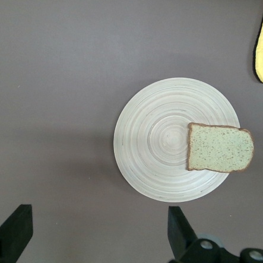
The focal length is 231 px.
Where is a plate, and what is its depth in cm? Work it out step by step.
Position in the image: (158, 138)
Endpoints: (160, 201), (188, 78)
Size in pixels = sqrt((188 - 160)**2 + (201 - 78)**2) = 126 px
Physical size ~ 29.6 cm
Depth = focal length * physical size / size in pixels = 231 * 29.6 / 126 = 54.3 cm
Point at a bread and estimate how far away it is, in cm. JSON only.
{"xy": [219, 148], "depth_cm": 52.8}
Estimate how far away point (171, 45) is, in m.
0.535
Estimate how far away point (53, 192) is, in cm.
57.8
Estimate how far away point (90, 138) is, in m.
0.562
